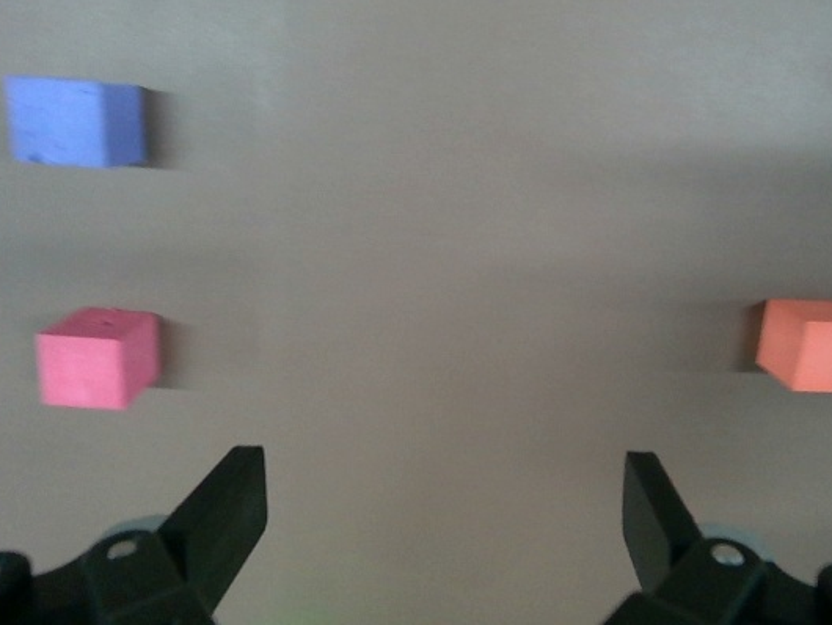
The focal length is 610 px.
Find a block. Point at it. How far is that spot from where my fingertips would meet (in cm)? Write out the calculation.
Where the fingertips would meet: at (445, 484), depth ≈ 16.4 cm
Block: at (99, 357), depth ≈ 46.3 cm
Ahead = object depth - fingertip depth = 46.3 - 16.4 = 29.9 cm
Right of the fingertips ≈ -28.4 cm
Down from the fingertips ≈ 1.6 cm
Distance = √(ahead² + right² + down²) = √(29.9² + (-28.4)² + 1.6²) = 41.3 cm
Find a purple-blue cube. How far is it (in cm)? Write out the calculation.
Pixel: (68, 123)
Opposite edges: (76, 80), (76, 165)
Size in the image = 165 - 80 = 85 px
Physical size ≈ 5.8 cm
Depth = focal length · physical size / size in the image = 610 · 5.8 / 85 = 41.6 cm
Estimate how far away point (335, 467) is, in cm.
56.3
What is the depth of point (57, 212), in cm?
49.0
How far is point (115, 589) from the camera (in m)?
0.093
